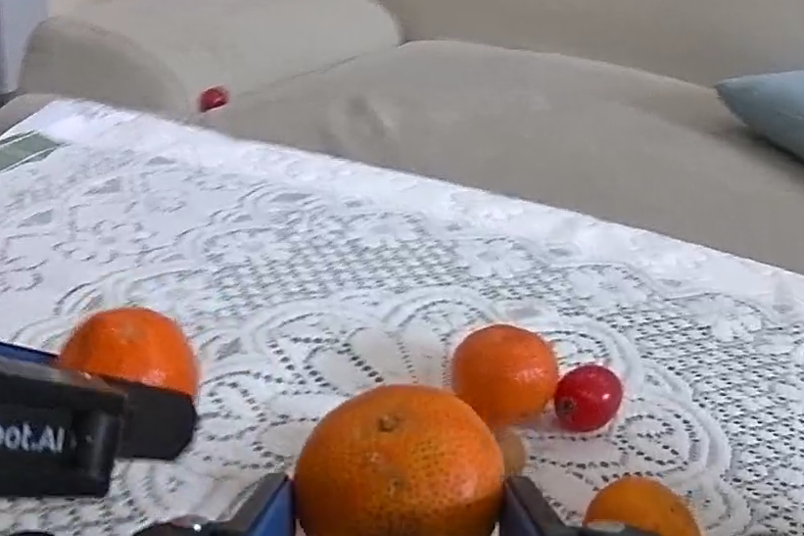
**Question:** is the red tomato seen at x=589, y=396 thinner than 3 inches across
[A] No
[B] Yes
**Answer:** B

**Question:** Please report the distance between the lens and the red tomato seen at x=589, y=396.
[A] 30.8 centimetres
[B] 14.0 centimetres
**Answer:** A

